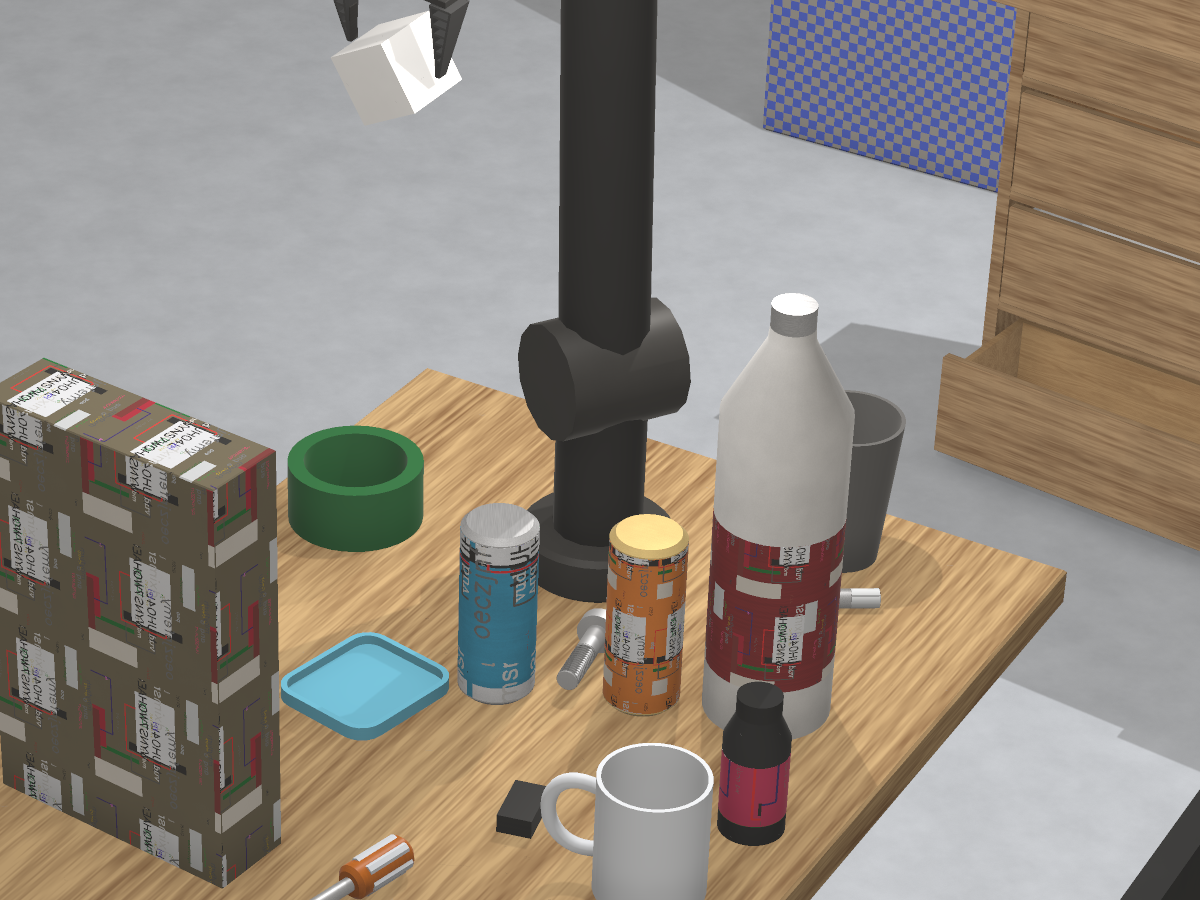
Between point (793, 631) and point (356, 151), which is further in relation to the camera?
point (356, 151)

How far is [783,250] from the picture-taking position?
14.210ft

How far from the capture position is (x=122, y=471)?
210.8 cm

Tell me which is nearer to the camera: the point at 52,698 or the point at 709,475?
the point at 52,698

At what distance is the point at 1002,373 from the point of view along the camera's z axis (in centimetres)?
381.1

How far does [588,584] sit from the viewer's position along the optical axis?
8.215 ft

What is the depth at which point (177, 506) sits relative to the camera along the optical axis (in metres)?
2.092

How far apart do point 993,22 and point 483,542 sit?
2.200 meters

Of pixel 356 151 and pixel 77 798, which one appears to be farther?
pixel 356 151

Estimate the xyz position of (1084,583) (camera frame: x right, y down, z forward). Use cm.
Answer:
(50.8, 14.0, 370.6)

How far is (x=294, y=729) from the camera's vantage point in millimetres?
2370

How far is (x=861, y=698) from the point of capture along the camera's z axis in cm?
242.5

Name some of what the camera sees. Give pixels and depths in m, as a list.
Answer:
- block (520,810): 2.279 m
- box (139,621): 2.157 m

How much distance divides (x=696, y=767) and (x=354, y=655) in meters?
0.329

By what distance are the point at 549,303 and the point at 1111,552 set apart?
2.609ft

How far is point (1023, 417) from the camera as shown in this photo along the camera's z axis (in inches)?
149.86

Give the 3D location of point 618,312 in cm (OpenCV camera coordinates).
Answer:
(1.3, -9.4, 242.2)

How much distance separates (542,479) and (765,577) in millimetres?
383
